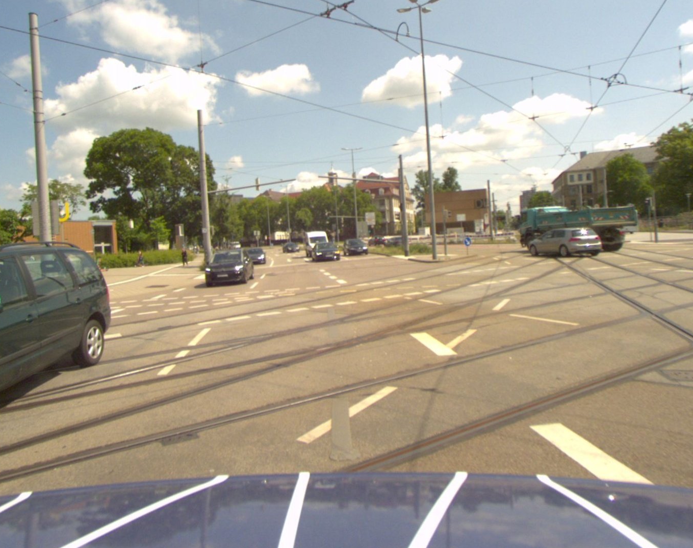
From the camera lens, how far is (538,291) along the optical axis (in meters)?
13.8

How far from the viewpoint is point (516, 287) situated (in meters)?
15.1

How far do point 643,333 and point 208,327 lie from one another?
25.8 ft

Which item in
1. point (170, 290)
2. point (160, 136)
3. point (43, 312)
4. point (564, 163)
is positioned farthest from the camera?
point (160, 136)

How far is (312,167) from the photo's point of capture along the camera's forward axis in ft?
92.0

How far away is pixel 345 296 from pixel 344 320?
417 cm

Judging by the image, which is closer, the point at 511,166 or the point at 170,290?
the point at 170,290

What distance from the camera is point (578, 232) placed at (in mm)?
27187

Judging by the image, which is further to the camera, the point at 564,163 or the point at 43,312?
the point at 564,163

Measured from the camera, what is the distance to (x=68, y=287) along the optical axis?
5847mm

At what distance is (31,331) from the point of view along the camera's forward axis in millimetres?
4879

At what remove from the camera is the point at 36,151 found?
15.2m

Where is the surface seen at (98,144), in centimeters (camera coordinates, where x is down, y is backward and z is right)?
(-1911, -6421, -3680)

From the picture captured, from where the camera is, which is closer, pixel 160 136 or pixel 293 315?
pixel 293 315

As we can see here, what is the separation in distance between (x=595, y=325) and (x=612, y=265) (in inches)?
605

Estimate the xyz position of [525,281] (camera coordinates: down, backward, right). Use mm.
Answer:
(200, -16764, 6093)

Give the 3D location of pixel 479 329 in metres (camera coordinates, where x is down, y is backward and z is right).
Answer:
(0.98, -8.79, 2.34)

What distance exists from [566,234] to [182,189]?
51161 millimetres

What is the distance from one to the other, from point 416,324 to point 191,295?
35.6 ft

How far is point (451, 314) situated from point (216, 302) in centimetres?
740

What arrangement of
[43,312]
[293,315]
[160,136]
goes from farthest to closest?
[160,136] > [293,315] > [43,312]

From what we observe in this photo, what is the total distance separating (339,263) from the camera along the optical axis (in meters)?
35.8

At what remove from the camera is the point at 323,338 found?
8.34 meters
